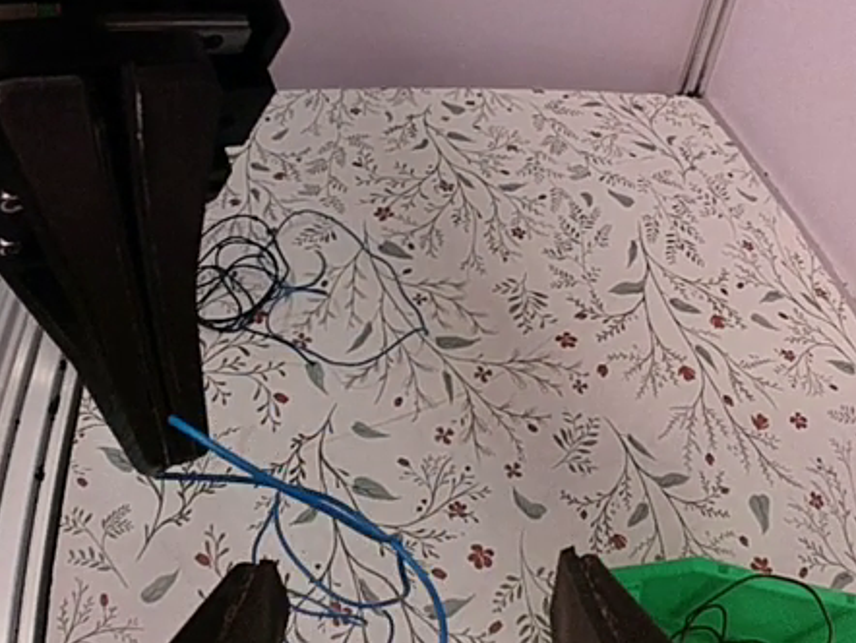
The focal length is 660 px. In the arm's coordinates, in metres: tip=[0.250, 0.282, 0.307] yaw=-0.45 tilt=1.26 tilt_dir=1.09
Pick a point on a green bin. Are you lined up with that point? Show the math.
Green bin: at (775, 612)
Going straight down, the gripper lands: below the picture
Error right in the picture ≈ 0.234 m
Error up in the picture ≈ 0.041 m
Picture right, in the arm's axes = (cos(yaw), sin(yaw)) = (cos(-0.45), sin(-0.45)) = (0.900, -0.435)
Picture up, in the arm's axes = (-sin(yaw), cos(yaw)) = (0.435, 0.900)
Move = error right × picture right + error up × picture up = 0.234 × (0.900, -0.435) + 0.041 × (0.435, 0.900) = (0.228, -0.065) m
Target = tip + move = (0.250, 0.282) + (0.228, -0.065) = (0.478, 0.217) m
Length of the move = √(0.228² + (-0.065)²) = 0.237 m
Lined up (within 0.02 m)? 0.237 ≥ 0.02, so no
